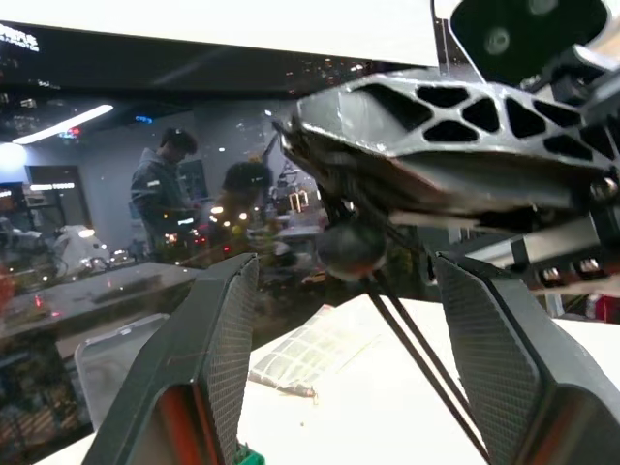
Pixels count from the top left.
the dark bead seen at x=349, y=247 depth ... 0.09 meters
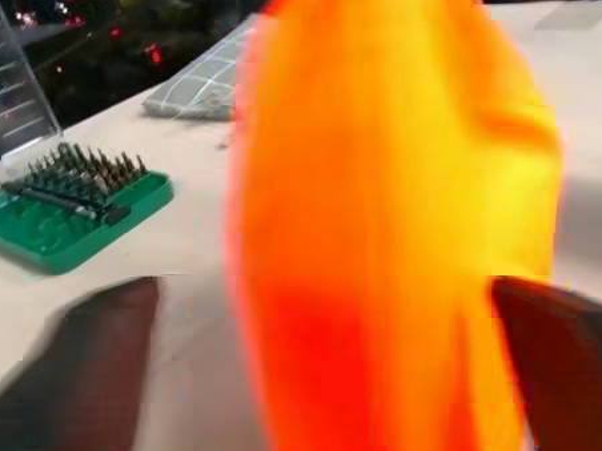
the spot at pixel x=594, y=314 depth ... 0.08 meters
